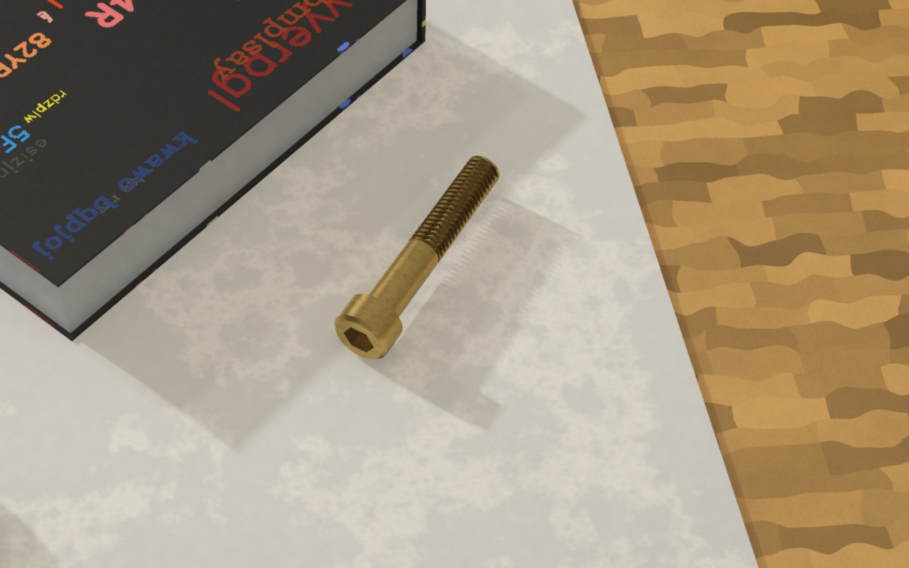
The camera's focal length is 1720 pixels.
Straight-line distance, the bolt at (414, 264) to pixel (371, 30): 9.4 cm.
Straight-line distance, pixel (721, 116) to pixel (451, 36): 9.9 cm.
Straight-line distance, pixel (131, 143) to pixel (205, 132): 2.3 cm.
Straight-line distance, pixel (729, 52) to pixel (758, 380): 14.1 cm.
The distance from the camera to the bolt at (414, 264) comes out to 52.7 cm.
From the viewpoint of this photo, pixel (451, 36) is 60.9 cm away.
